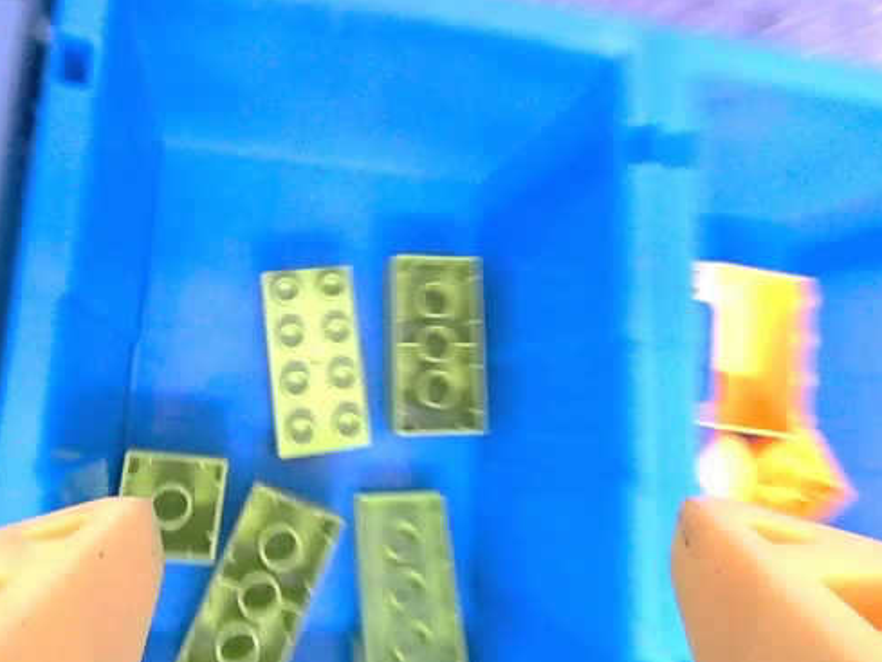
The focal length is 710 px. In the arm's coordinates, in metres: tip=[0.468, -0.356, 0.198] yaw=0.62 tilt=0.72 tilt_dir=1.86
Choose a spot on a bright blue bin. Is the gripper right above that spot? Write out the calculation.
Bright blue bin: pixel (653, 379)
Where the gripper would land: (283, 474)
Error right in the picture ≈ 0.079 m
Error up in the picture ≈ 0.027 m
Picture right, in the arm's axes = (cos(yaw), sin(yaw)) = (cos(0.62), sin(0.62)) = (0.814, 0.581)
Picture up, in the arm's axes = (-sin(yaw), cos(yaw)) = (-0.581, 0.814)
Move = error right × picture right + error up × picture up = 0.079 × (0.814, 0.581) + 0.027 × (-0.581, 0.814) = (0.049, 0.068) m
Goal = tip + move = (0.468, -0.356) + (0.049, 0.068) = (0.517, -0.288) m
Length of the move = √(0.049² + 0.068²) = 0.084 m
Lined up (within 0.02 m)? 0.084 ≥ 0.02, so no
